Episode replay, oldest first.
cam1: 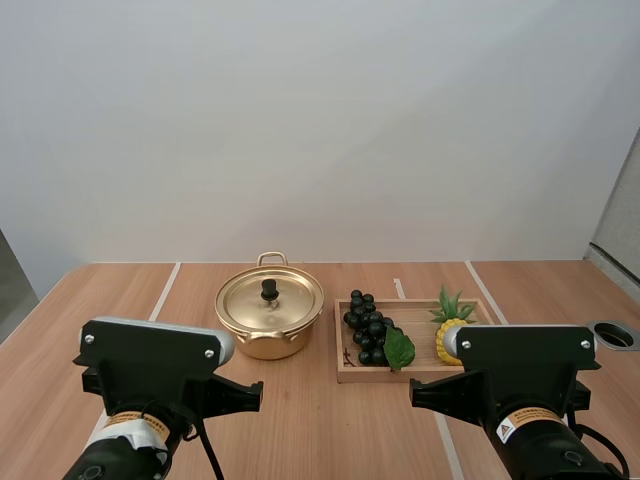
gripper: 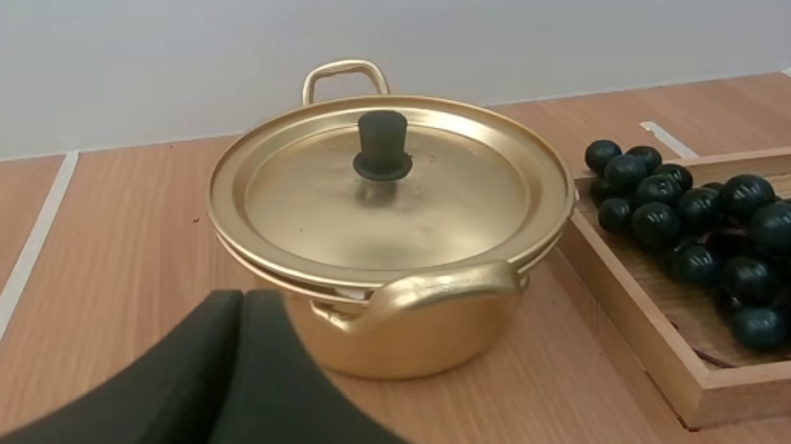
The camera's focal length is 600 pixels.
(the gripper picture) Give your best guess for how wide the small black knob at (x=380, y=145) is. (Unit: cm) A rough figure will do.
The width across the small black knob at (x=380, y=145) works out to 2 cm.
